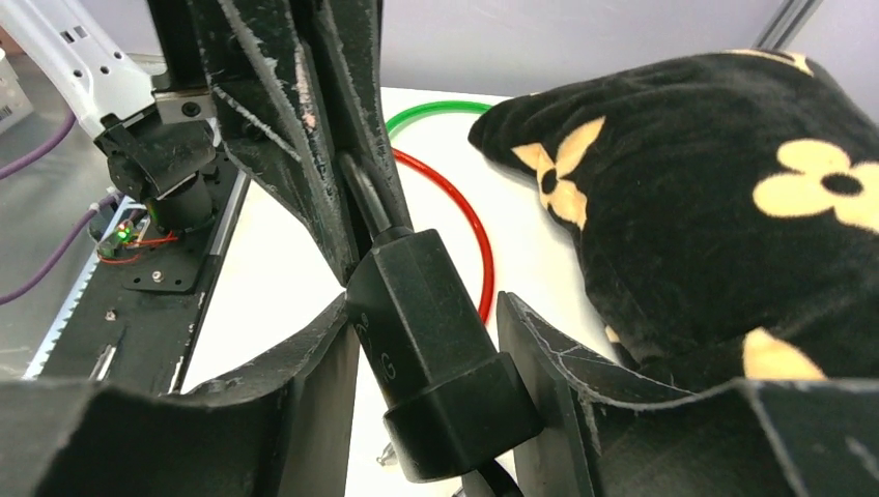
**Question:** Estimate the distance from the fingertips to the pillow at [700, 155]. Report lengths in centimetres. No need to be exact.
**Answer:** 35 cm

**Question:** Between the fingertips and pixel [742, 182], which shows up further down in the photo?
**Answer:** the fingertips

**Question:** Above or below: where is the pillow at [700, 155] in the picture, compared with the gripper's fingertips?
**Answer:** above

